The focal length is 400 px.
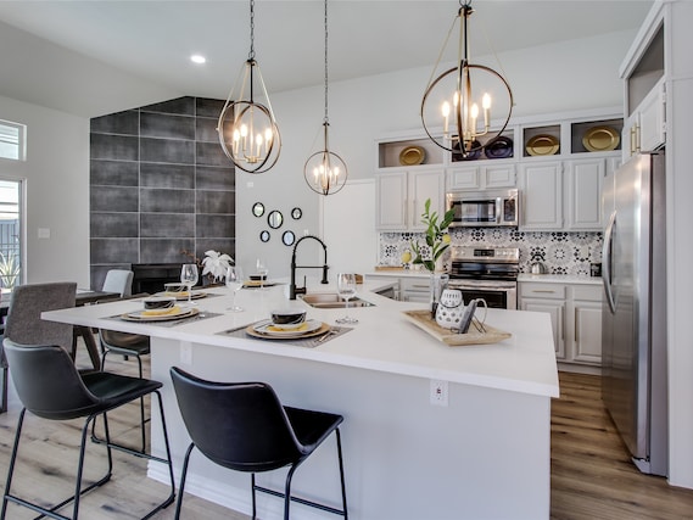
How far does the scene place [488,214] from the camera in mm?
4302

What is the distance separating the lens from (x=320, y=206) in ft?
19.0

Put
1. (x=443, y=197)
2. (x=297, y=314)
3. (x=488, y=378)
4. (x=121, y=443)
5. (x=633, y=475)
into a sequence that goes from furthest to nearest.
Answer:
(x=443, y=197) → (x=121, y=443) → (x=633, y=475) → (x=297, y=314) → (x=488, y=378)

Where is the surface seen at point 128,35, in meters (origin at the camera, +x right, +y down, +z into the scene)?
(-2.39, -2.46, 4.49)

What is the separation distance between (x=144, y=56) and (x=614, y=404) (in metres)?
5.97

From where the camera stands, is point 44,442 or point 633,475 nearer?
point 633,475

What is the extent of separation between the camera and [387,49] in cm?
465

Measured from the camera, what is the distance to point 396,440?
5.23 ft

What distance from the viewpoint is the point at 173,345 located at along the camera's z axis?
2.15 m

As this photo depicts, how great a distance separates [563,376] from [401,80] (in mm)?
3979

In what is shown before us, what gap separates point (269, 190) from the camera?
623 cm

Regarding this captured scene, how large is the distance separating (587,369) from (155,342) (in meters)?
3.71

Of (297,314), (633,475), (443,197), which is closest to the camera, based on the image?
(297,314)

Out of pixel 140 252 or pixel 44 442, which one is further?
pixel 140 252

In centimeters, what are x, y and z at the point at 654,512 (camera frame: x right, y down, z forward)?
(149, 122, 188)

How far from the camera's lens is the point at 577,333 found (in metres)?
3.67

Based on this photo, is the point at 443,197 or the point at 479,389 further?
the point at 443,197

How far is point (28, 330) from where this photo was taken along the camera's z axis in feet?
10.4

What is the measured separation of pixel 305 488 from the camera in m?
1.82

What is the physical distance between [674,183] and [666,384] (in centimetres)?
108

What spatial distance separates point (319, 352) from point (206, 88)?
579cm

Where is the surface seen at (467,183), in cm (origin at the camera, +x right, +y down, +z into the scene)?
(134, -85, 440)

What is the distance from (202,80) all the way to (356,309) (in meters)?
4.98
